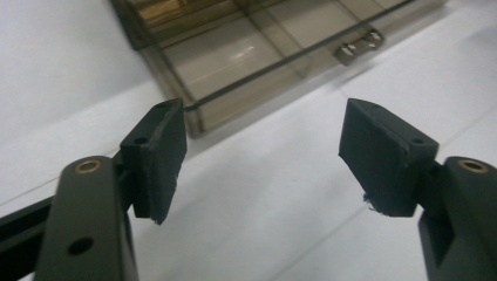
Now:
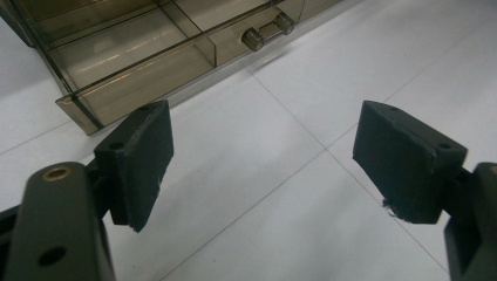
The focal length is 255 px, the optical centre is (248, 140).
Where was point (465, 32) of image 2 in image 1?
out of view
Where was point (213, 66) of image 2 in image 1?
[302, 77]
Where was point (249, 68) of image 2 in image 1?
[334, 81]
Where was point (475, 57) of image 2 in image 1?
out of view
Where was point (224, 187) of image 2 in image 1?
[318, 199]
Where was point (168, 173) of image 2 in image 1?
[264, 181]
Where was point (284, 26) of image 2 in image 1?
[373, 42]
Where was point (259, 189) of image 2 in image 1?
[351, 203]
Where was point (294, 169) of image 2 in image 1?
hidden
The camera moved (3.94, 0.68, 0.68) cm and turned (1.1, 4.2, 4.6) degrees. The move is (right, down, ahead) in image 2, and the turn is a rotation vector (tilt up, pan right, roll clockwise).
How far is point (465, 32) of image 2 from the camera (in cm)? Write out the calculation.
Match in image 1: out of view, so can't triangulate
Estimated depth ≈ 19.2 cm
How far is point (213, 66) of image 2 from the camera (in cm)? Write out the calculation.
Match in image 1: (302, 77)
Lens distortion: small
Corrected for the turn = (302, 77) rotated by (-1.1, -4.2, -4.6) degrees = (278, 80)
Parallax in x = 278 - 213 = 65 px
Pixels from centre = 278 - 248 = 30 px
Depth = (focal length × move right - pixels from centre × move ahead) / parallax = (255 × 3.94 - 30 × 0.68) / 65 = (1004.7 - 20.4) / 65 = 984.3 / 65 = 15.1 cm
